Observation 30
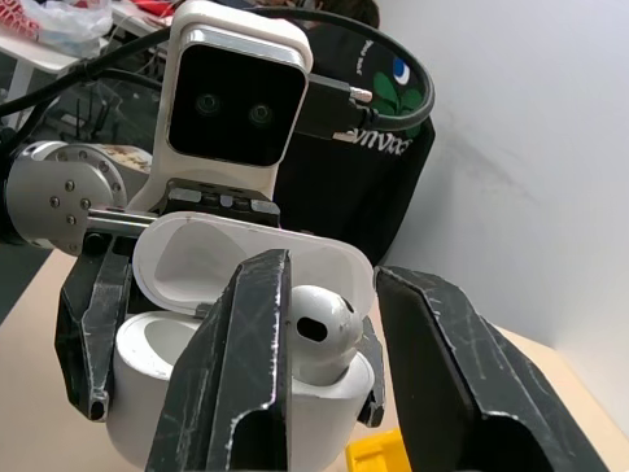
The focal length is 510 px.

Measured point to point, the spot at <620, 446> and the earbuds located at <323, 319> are 73.8 centimeters apart.
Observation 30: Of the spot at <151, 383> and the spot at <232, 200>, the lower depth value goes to the spot at <151, 383>.
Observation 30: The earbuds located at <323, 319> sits 10.3 centimeters from the camera.
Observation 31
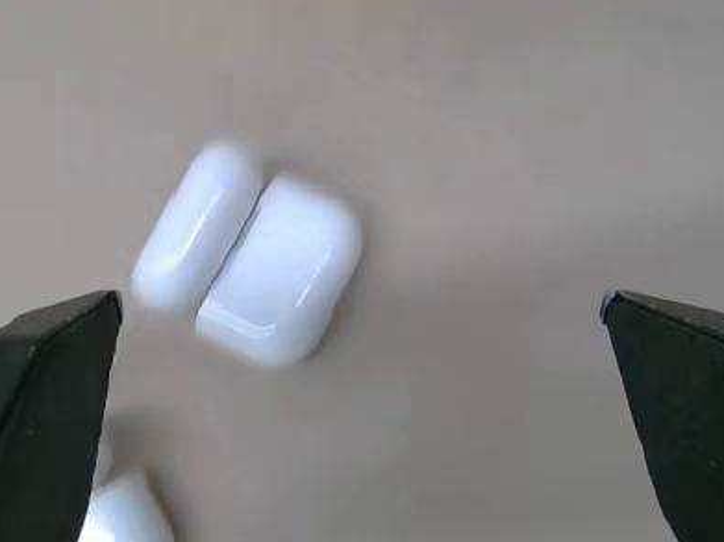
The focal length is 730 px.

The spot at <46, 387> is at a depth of 7.2 centimeters.
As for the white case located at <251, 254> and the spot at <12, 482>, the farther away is the white case located at <251, 254>.
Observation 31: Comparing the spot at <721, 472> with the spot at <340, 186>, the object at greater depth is the spot at <340, 186>.
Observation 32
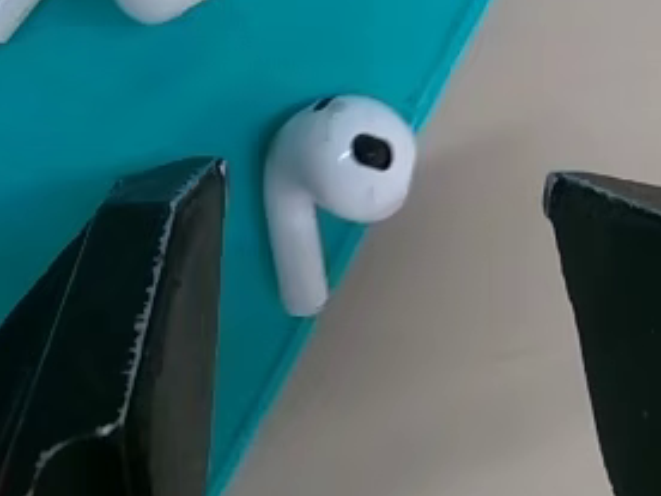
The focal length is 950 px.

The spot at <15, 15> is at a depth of 9.3 centimeters.
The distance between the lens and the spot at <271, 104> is 11.1 centimeters.
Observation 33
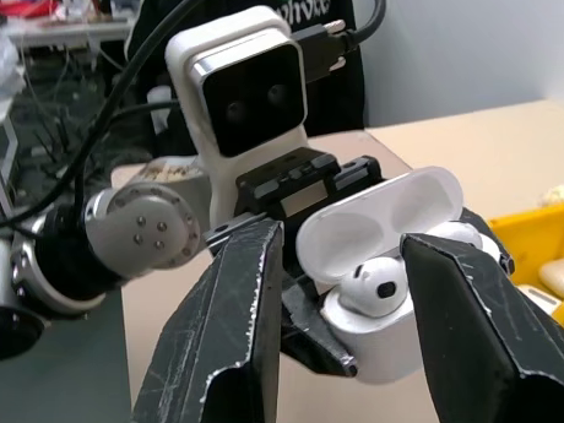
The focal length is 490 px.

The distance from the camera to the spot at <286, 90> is 18.7 centimeters.
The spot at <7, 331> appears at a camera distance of 29.3 centimeters.
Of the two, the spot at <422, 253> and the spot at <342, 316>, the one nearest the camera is the spot at <422, 253>.
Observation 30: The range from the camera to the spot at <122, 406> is 9.8 centimeters.
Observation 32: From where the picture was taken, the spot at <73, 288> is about 7.4 centimeters away.
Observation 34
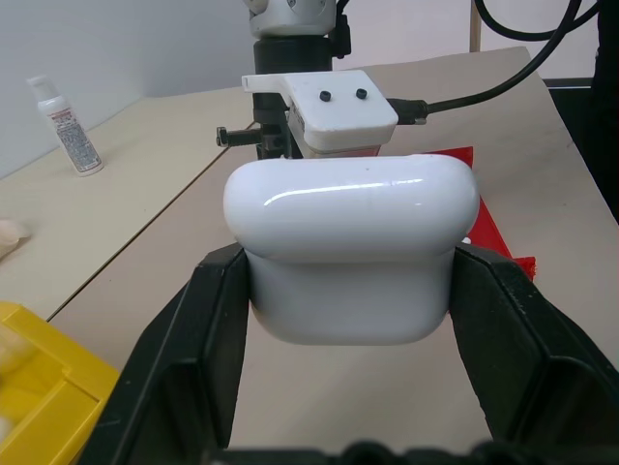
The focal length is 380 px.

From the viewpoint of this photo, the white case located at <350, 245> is 7.8 centimeters away.
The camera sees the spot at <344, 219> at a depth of 7.6 centimeters.
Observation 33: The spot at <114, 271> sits 29.7 centimeters from the camera.
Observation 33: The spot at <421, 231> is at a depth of 17.3 centimeters.
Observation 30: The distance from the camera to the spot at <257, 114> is 17.0 centimeters.
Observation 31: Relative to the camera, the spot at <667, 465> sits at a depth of 9.1 centimeters.
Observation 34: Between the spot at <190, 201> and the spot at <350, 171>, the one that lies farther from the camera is the spot at <190, 201>.
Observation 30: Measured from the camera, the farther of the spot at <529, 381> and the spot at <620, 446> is the spot at <620, 446>.
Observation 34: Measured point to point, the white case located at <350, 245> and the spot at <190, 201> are 33.5 centimeters apart.
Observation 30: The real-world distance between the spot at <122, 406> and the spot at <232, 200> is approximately 9.4 centimeters.
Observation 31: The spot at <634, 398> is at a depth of 9.9 centimeters.
